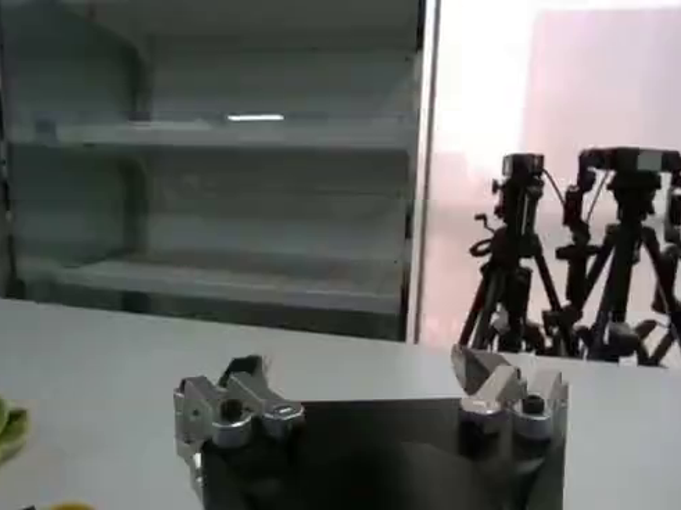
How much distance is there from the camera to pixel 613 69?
135.0cm

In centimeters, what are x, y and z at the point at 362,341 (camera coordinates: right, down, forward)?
(2.8, 10.9, 57.8)

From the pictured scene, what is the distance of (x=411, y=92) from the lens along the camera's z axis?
4.320 feet

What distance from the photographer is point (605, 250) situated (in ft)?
3.34

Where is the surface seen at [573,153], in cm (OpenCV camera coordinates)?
(72.0, -31.4, 139.3)

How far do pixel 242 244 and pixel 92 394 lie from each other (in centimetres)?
106.6

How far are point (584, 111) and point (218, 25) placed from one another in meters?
1.11

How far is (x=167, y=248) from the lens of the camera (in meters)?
1.53

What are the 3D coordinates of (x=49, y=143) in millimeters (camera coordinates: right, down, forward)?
(-734, -281, 1180)

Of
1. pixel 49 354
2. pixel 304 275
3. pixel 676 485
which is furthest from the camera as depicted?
pixel 304 275

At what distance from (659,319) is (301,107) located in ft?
3.95

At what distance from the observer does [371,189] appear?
1.35 m

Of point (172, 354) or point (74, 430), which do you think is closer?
point (74, 430)

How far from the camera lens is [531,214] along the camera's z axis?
3.045ft

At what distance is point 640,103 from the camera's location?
4.429ft

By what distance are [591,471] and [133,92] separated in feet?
5.16

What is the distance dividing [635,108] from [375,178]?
821 millimetres

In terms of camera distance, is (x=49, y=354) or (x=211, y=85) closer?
(x=49, y=354)

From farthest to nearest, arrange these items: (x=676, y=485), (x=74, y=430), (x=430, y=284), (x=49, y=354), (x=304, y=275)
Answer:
(x=430, y=284) > (x=304, y=275) > (x=49, y=354) > (x=74, y=430) > (x=676, y=485)

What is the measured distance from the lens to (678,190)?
109.2 cm

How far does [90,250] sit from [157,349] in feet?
3.19

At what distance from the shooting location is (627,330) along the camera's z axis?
42.17 inches

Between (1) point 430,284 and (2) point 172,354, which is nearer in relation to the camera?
(2) point 172,354
